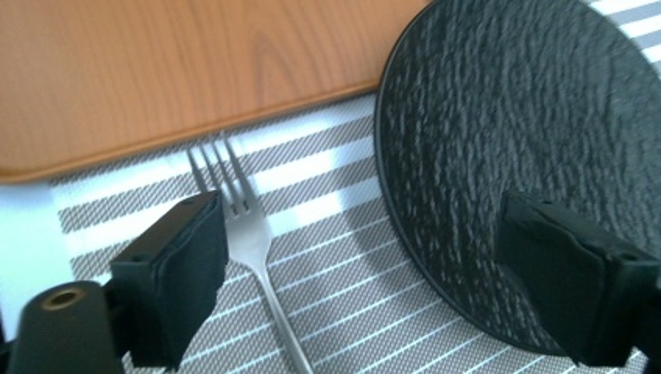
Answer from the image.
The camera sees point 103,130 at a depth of 161 mm.
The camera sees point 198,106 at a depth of 173 mm.
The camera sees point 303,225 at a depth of 175 mm.
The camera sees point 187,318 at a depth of 73 mm.
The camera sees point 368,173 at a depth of 188 mm.
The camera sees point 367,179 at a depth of 187 mm.
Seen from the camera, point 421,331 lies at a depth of 176 mm.
